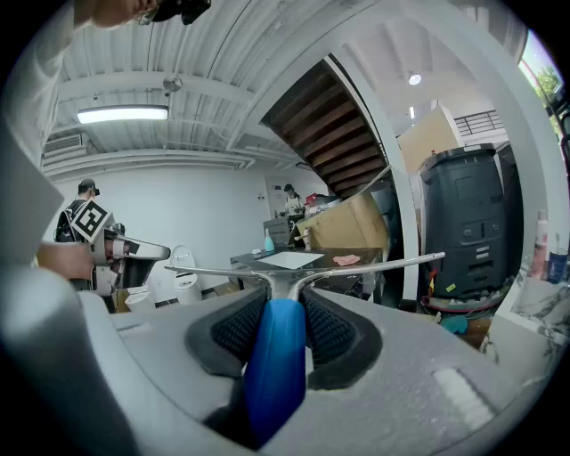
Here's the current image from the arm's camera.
Please tell me the depth of the spot at pixel (363, 200) as seen from the camera. [m] A rough figure will do. Roughly 0.8 metres
For the log: distance between the spot at pixel (281, 186) and the spot at pixel (215, 151)? [m] A rough figure will do. Roughly 1.8 metres
Report the depth difference of the spot at pixel (281, 186) with respect to the spot at pixel (356, 165). [m] A rough figure will do. Roughly 1.4 metres
Could you work out the distance between the spot at pixel (356, 165) and the spot at pixel (249, 162)? [m] A rough figure will do. Roughly 2.1 metres
For this image, determine the depth of the spot at pixel (249, 162). [m] A rough figure will do. Roughly 2.7 metres
